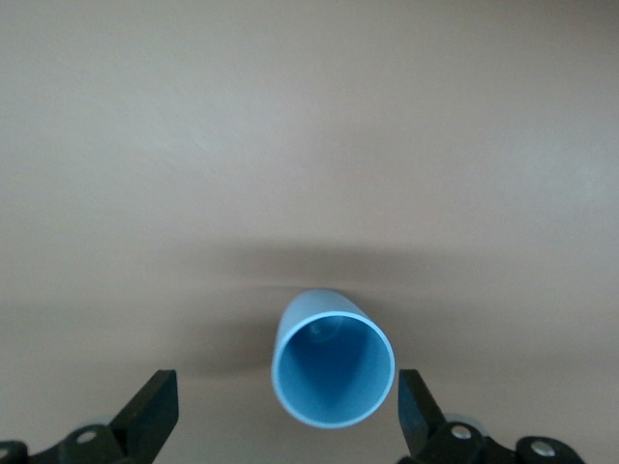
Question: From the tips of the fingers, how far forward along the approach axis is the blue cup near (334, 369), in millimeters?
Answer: About 133 mm, forward only.

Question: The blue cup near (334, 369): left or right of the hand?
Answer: The answer is right.

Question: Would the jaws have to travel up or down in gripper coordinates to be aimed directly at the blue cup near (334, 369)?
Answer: Move down.

